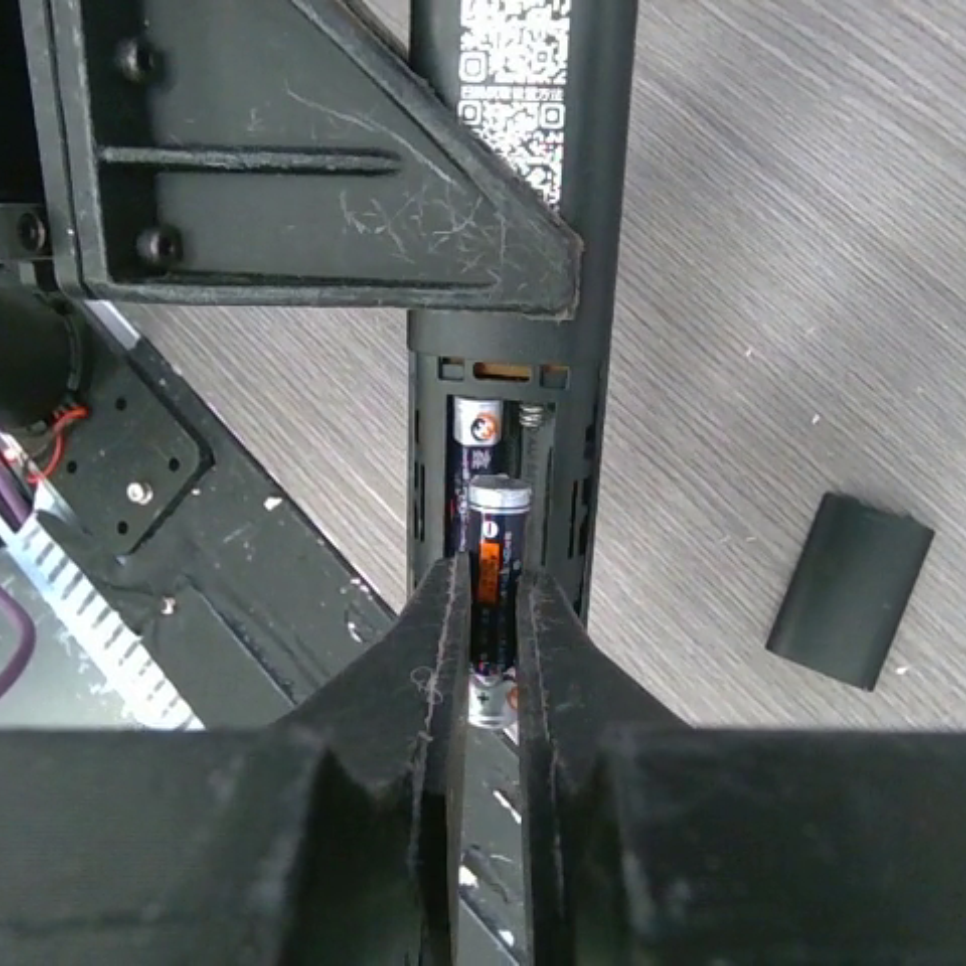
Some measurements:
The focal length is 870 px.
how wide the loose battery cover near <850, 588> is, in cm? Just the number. 3.9
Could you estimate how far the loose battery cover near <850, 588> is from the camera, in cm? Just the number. 30.9
